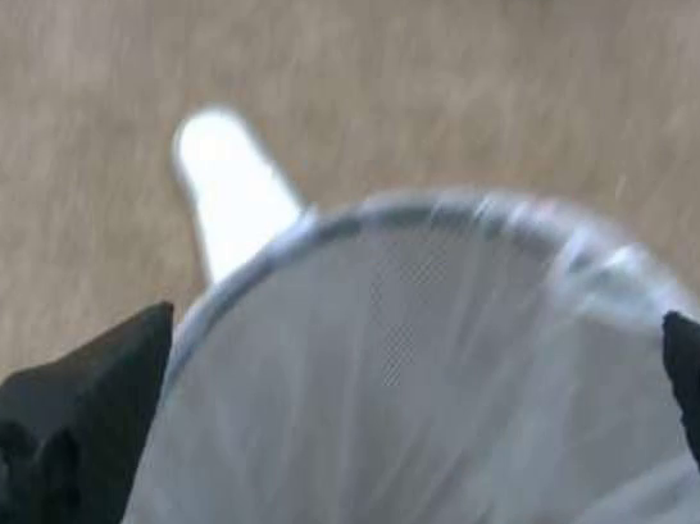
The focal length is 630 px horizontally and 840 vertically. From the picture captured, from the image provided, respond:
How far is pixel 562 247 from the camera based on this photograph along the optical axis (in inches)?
10.39

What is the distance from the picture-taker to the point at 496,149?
65.8 centimetres

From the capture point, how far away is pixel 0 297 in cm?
60.3

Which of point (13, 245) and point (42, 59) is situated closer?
point (13, 245)

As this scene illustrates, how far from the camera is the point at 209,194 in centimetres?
63.3

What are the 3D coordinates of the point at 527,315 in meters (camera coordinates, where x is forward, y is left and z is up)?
(0.289, -0.084, -0.019)

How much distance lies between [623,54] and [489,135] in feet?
0.627

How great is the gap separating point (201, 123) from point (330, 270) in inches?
17.16

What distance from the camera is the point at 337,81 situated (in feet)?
2.391

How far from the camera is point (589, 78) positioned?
704 millimetres

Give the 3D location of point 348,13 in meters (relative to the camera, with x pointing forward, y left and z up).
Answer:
(0.790, 0.001, 0.227)

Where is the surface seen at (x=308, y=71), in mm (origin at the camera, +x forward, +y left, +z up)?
(742, 47, 164)

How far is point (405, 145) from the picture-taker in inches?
26.37

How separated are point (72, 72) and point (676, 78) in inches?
27.45

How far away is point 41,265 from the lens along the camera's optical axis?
0.620m

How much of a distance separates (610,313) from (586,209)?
1.243 ft

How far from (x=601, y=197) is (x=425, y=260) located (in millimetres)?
388

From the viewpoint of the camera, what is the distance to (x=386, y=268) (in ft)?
0.981

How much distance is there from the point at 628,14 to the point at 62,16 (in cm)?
70.5
